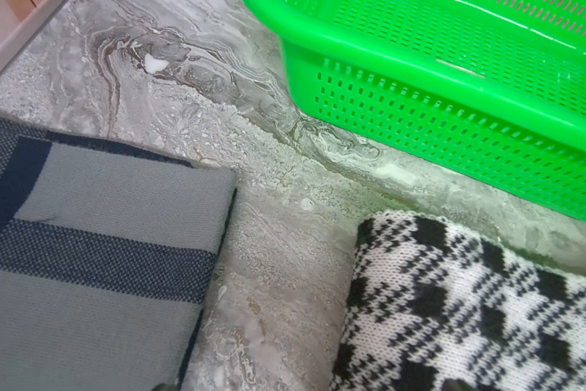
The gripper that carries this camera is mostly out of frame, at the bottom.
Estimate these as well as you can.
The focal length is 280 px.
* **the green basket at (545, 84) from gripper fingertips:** 351 mm.
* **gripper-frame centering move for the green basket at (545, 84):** Right by 234 mm and up by 86 mm.
